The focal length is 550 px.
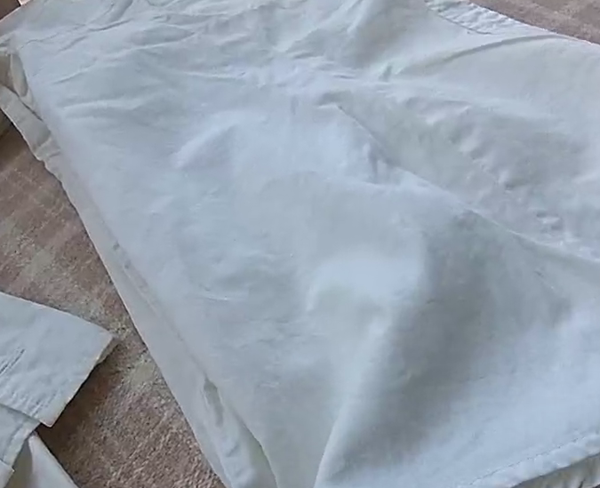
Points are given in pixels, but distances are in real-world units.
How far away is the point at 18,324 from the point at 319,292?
0.104 metres

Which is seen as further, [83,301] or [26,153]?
[26,153]

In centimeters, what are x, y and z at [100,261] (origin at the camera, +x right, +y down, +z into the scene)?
(-7.3, 0.4, 19.3)

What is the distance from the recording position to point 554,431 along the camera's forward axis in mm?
111

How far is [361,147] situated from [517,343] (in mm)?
83

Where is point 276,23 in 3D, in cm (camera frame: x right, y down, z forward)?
(-1.1, -10.8, 24.9)

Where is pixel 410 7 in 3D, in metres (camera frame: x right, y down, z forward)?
(0.051, -0.118, 0.245)

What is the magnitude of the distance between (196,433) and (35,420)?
5.0cm

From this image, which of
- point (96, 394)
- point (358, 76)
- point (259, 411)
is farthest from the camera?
point (358, 76)

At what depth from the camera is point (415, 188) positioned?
0.161 meters

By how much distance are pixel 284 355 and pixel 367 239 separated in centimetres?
3.9

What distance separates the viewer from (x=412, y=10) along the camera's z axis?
24.4cm

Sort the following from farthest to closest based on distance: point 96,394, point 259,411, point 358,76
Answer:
point 358,76 → point 96,394 → point 259,411

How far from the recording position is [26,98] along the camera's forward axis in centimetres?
24.8

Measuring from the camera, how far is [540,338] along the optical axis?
0.433ft

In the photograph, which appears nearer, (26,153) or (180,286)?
(180,286)

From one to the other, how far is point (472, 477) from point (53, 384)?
121 millimetres

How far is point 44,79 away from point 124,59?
0.042m

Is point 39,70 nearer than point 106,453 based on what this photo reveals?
No

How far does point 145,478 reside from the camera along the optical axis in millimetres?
138

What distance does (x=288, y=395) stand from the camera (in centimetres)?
12.7

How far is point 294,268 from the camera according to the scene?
152mm

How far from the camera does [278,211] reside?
16.7 centimetres
